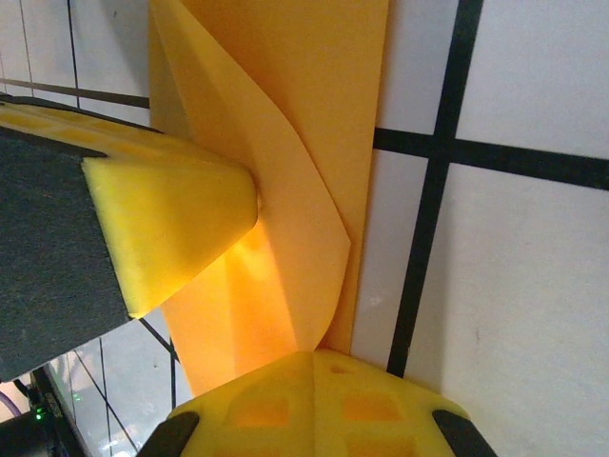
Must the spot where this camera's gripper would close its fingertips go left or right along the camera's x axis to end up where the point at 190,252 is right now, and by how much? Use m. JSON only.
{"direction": "left", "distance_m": 0.027}

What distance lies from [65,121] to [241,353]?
0.08 m

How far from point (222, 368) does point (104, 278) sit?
0.07 meters

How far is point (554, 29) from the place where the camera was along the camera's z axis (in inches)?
1.98

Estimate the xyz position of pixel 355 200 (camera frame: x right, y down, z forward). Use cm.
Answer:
(1.1, -0.7, 7.8)

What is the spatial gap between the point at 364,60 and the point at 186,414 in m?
0.07

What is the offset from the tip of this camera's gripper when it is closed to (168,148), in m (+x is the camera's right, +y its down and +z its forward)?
(-0.036, -0.056, 0.001)

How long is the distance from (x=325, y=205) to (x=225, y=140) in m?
0.04

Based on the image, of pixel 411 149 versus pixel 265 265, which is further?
pixel 265 265

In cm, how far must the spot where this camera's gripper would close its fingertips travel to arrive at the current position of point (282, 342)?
1.2

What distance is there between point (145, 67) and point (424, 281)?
124 millimetres

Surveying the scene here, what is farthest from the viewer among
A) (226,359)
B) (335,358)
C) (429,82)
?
(226,359)

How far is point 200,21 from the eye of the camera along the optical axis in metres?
0.10

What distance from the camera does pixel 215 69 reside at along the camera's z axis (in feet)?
0.32

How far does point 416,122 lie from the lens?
0.217 ft

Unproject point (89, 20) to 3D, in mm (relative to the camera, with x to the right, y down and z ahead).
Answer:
(-95, -94, 165)

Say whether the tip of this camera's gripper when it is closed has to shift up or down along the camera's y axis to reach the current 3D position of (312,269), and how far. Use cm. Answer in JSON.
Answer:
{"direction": "up", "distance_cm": 2.6}

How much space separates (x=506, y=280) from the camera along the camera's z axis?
0.06 meters

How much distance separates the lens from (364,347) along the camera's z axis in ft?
0.27

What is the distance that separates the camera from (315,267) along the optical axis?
3.46 inches

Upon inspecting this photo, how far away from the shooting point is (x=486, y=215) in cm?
6.0

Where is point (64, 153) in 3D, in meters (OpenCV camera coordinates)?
(-0.043, -0.014, 0.067)

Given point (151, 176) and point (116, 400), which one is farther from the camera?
point (116, 400)

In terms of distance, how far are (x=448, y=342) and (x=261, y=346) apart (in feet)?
0.19

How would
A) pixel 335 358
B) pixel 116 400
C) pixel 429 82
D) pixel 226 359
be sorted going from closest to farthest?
pixel 429 82, pixel 335 358, pixel 226 359, pixel 116 400

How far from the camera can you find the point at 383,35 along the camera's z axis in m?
0.07
